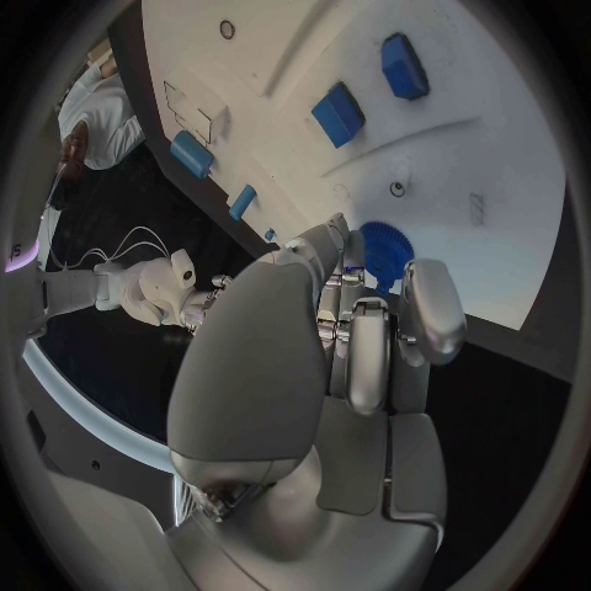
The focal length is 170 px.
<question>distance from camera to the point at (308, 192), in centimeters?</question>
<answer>15.3 cm.</answer>
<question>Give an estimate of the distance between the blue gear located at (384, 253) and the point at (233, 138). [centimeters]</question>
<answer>17.7 cm.</answer>
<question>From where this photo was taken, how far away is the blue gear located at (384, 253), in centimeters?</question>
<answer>13.2 cm.</answer>
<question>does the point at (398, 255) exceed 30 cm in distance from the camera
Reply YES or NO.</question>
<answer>NO.</answer>
